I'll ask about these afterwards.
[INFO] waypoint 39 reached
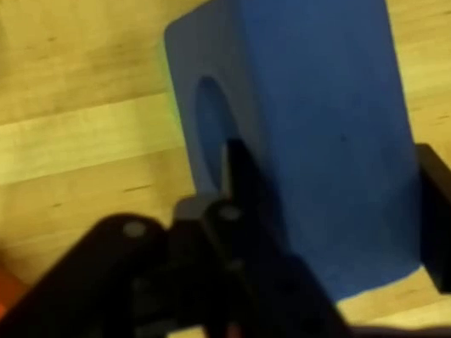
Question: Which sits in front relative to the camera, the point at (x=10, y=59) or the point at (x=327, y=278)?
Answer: The point at (x=327, y=278)

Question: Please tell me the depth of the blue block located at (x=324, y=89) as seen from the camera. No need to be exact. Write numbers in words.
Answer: One hundred forty-two millimetres

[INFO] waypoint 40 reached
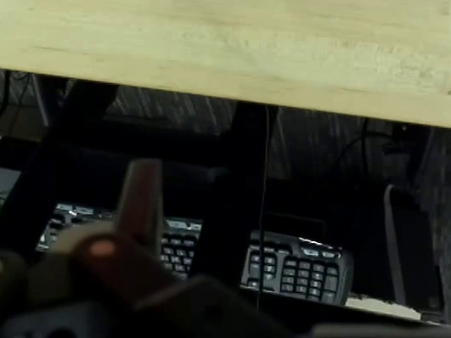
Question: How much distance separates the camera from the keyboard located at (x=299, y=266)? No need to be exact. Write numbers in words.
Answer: Eight hundred ninety-one millimetres

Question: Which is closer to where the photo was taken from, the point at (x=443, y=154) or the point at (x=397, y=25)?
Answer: The point at (x=397, y=25)

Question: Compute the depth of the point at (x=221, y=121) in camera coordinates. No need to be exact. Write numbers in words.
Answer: One thousand seven hundred forty-seven millimetres

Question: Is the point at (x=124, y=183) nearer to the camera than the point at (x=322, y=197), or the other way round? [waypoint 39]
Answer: The point at (x=322, y=197)

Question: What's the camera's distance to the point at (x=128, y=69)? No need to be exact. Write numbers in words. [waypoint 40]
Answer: Three hundred forty-seven millimetres

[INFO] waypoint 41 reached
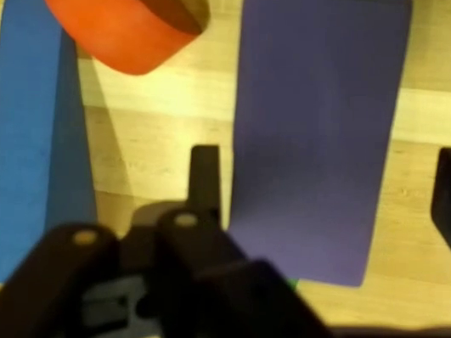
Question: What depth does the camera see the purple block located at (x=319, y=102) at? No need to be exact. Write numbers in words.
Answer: One hundred forty millimetres

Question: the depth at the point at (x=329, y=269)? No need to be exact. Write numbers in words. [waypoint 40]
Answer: Eight hundred eighty-six millimetres

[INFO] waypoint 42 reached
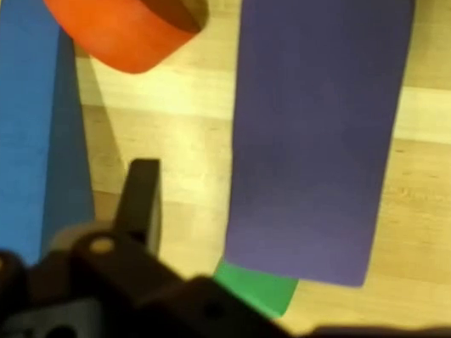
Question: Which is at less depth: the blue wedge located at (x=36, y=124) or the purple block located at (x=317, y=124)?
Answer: The purple block

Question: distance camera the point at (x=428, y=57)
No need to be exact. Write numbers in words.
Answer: Two hundred seventy-seven millimetres

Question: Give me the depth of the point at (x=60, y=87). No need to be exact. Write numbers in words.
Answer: Three hundred eight millimetres

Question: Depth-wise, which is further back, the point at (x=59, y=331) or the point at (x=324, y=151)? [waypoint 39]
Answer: The point at (x=324, y=151)

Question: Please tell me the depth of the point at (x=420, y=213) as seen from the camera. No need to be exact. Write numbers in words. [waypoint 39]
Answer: One hundred fifty-three millimetres

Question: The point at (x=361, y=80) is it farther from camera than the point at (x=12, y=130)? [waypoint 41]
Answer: No

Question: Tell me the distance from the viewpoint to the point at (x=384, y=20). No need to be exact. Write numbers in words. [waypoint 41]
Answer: One hundred twenty-nine millimetres

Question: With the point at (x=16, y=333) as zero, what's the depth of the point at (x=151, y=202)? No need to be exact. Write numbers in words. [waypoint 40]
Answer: Thirty-one millimetres

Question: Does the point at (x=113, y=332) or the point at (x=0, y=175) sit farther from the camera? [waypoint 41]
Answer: The point at (x=0, y=175)

